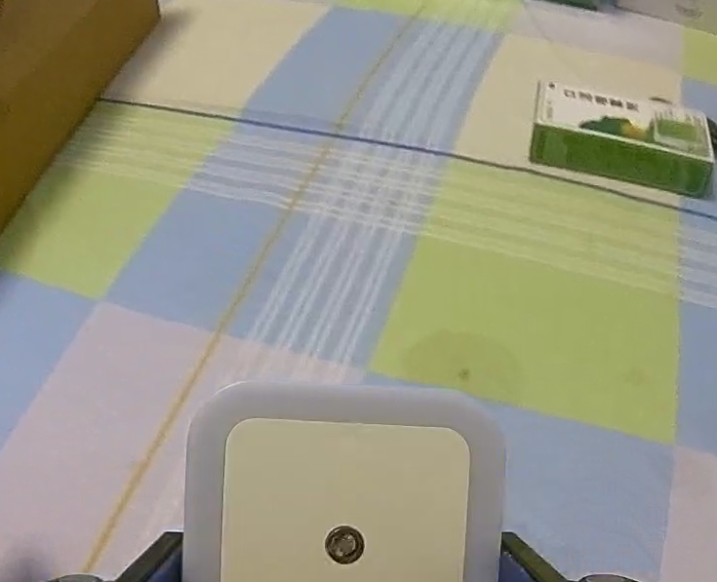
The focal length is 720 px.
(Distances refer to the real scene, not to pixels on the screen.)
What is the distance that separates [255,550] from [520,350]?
0.787ft

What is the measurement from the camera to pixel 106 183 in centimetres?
43.2

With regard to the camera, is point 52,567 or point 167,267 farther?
point 167,267

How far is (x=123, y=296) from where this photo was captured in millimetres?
367

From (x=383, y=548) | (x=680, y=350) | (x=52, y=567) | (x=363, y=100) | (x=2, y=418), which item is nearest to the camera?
(x=383, y=548)

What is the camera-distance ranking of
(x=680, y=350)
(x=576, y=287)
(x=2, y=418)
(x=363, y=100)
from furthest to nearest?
(x=363, y=100) > (x=576, y=287) > (x=680, y=350) > (x=2, y=418)

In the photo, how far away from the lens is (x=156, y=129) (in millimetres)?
471

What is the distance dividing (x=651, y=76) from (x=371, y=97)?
22.2 centimetres

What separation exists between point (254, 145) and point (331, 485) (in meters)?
0.35

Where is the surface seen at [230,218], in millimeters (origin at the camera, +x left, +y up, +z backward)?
(72, 41, -408)

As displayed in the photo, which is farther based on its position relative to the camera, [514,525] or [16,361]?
[16,361]

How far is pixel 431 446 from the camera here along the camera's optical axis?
0.13 meters

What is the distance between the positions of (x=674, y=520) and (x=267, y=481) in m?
0.23

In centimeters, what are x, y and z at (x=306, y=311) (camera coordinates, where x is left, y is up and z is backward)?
(2.5, -1.0, -36.0)

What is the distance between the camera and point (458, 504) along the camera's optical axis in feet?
0.43

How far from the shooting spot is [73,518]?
0.28 metres

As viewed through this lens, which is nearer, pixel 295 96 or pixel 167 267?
pixel 167 267

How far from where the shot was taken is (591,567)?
0.27 meters

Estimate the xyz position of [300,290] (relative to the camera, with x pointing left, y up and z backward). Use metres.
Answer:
(0.029, 0.001, -0.370)

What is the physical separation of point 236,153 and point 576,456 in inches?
10.83

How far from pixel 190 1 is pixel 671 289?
0.46 metres

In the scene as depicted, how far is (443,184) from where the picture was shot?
16.86 inches

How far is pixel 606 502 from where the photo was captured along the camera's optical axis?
0.946ft
